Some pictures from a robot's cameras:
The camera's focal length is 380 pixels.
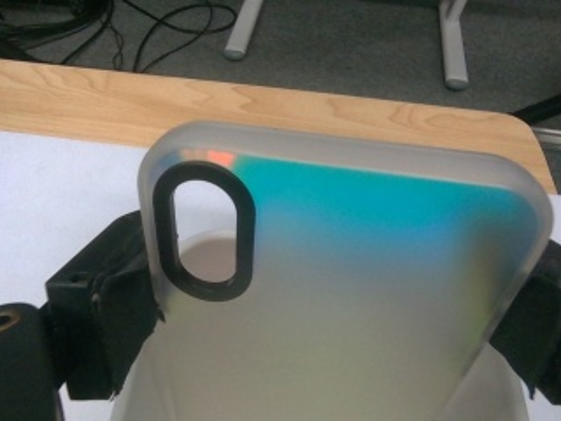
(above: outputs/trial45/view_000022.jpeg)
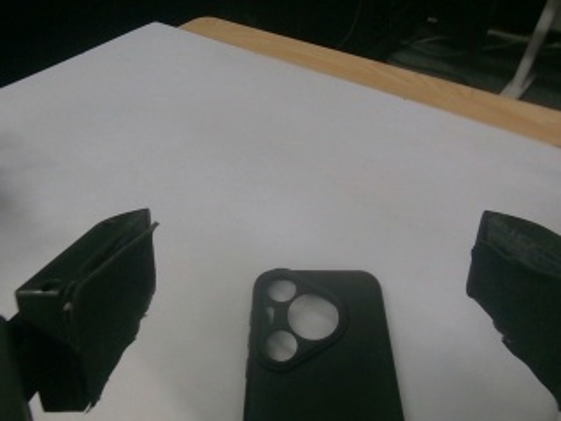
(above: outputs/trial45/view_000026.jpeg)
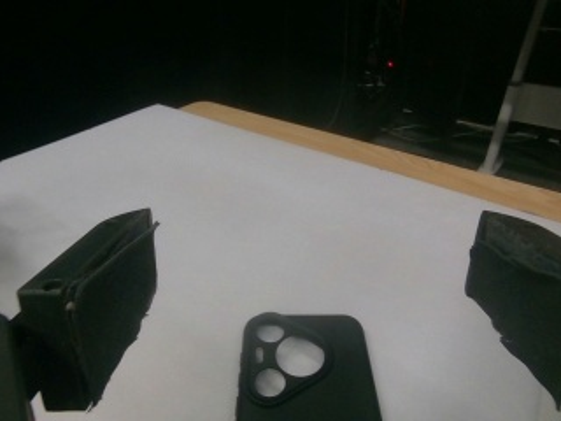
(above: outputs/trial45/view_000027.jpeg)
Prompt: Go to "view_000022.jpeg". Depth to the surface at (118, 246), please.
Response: Roughly 7.5 cm.

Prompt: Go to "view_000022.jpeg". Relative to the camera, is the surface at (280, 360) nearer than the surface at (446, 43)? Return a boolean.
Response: True

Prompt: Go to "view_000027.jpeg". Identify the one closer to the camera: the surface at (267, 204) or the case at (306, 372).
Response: The nearer one is the case at (306, 372).

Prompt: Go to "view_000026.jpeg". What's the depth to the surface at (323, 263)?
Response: Around 25.5 cm.

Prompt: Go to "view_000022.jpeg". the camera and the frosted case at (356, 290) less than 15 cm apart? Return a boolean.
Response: True

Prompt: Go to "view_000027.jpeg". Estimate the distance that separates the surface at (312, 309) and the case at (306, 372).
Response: It comes to 5.2 cm.

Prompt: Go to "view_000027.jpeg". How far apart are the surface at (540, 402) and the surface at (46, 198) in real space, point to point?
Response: The distance is about 45.2 cm.

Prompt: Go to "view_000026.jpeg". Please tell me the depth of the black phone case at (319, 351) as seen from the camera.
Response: About 20.2 cm from the camera.

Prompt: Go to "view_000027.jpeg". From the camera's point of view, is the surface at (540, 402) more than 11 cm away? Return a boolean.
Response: True

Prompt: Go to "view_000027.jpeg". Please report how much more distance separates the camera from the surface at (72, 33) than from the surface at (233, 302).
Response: It's 75.2 cm farther away.

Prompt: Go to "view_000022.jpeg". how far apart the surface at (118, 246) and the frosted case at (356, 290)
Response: About 4.7 cm.

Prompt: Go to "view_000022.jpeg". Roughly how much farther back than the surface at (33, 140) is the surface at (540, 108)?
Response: That's about 81.6 cm.

